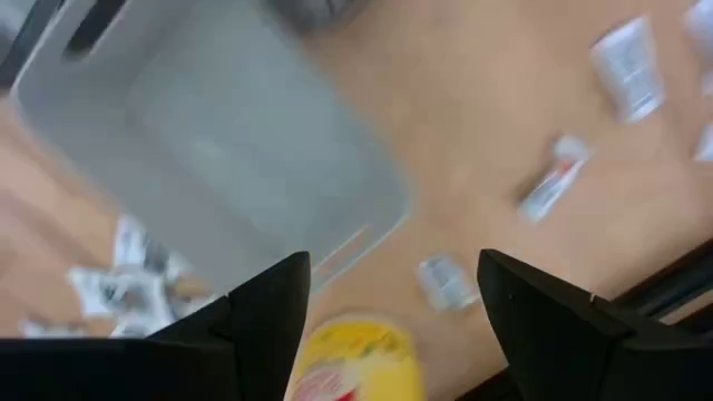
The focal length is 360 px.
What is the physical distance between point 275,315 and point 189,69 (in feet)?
0.79

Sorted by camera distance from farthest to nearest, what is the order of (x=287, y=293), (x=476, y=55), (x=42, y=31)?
1. (x=476, y=55)
2. (x=42, y=31)
3. (x=287, y=293)

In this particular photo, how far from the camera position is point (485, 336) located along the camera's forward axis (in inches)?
12.50

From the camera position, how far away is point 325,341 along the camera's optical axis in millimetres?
290

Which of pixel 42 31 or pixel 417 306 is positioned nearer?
pixel 42 31

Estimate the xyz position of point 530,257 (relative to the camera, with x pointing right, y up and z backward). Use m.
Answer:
(0.141, -0.045, -0.291)

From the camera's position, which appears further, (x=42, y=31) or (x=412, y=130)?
(x=412, y=130)

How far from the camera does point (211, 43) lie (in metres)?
0.25

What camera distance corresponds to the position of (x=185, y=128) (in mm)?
272

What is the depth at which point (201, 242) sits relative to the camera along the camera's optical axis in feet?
0.79

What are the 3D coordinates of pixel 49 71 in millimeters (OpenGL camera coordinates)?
(-172, 73, -199)

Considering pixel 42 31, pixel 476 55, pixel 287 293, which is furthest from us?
pixel 476 55

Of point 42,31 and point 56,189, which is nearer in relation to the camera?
point 42,31

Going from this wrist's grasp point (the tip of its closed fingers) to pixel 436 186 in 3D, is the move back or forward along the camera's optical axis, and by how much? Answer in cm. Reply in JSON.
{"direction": "forward", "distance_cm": 16.7}

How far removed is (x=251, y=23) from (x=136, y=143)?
12.1 cm

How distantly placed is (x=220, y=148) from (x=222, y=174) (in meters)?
0.02

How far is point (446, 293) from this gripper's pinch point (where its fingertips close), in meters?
0.21

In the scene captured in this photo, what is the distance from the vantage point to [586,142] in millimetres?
258

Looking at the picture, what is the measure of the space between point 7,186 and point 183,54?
0.20 m

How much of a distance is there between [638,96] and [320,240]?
252 mm

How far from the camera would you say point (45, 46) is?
0.606 ft

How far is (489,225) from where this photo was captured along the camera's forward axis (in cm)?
28.4

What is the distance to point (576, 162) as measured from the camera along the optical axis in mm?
263

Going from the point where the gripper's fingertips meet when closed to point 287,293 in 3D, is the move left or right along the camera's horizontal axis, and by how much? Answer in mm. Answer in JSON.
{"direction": "left", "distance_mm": 26}

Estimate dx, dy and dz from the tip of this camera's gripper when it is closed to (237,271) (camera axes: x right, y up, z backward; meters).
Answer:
(-0.092, -0.029, -0.137)

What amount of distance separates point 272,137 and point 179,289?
16.3 cm

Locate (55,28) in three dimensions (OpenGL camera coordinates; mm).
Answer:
(-153, 88, -181)
